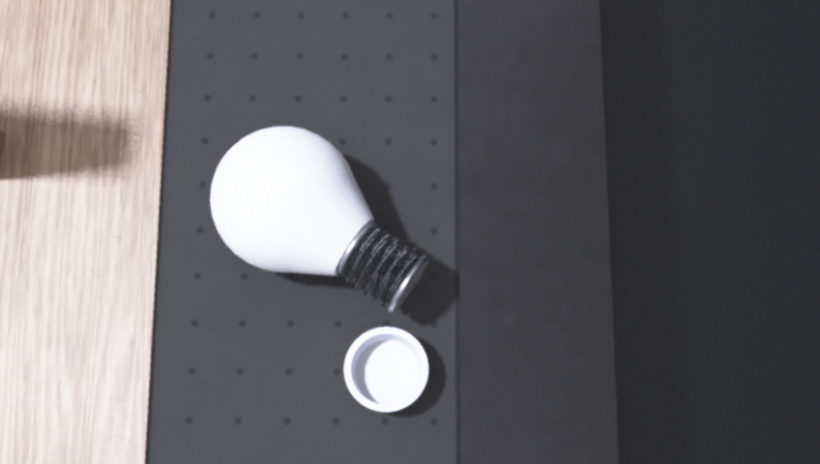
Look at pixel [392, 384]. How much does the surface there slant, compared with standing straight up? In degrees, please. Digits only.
90

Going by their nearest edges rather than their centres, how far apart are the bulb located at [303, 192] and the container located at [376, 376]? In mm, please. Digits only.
7

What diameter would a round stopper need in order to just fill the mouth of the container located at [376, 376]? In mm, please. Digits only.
27

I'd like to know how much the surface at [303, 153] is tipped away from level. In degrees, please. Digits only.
31

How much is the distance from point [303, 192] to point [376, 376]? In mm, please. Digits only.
82

